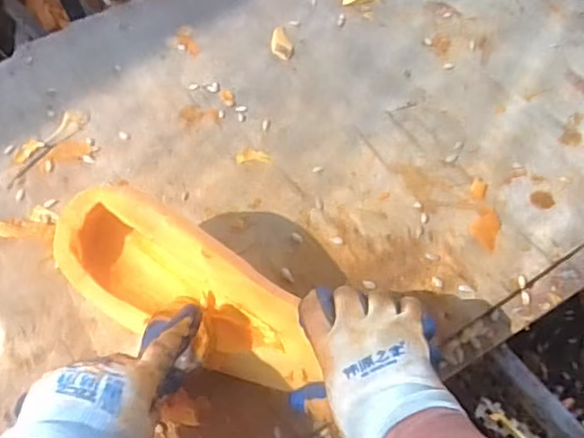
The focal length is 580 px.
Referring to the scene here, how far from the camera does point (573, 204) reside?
59.8 cm

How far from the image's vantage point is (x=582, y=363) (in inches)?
32.21

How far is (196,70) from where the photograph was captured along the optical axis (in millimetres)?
731

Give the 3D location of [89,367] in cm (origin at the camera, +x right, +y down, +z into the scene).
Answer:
(-13.7, 10.1, 40.0)

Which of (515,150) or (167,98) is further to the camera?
(167,98)

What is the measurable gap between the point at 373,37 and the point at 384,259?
32.3 cm

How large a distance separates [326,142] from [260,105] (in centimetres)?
9.7

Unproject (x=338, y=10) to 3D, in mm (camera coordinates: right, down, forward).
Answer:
(63, -280, 775)

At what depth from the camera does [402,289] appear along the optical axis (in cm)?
55.8

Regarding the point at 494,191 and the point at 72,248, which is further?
the point at 494,191

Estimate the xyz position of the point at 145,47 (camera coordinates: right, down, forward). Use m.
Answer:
(-0.193, -0.227, 0.768)

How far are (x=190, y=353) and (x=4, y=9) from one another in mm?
941

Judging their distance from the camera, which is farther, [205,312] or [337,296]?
[205,312]

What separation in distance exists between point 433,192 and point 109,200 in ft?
1.077

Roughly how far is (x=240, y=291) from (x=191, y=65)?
380 mm

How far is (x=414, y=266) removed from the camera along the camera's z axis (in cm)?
56.8

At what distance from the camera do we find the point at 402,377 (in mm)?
409

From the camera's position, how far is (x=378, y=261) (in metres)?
0.572

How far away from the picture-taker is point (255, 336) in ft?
1.615

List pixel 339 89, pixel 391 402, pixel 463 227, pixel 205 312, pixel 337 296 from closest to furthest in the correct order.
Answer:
pixel 391 402 → pixel 337 296 → pixel 205 312 → pixel 463 227 → pixel 339 89

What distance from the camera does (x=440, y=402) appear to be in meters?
0.391

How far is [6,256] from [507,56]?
614 mm

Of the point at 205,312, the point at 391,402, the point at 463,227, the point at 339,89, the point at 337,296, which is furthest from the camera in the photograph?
the point at 339,89
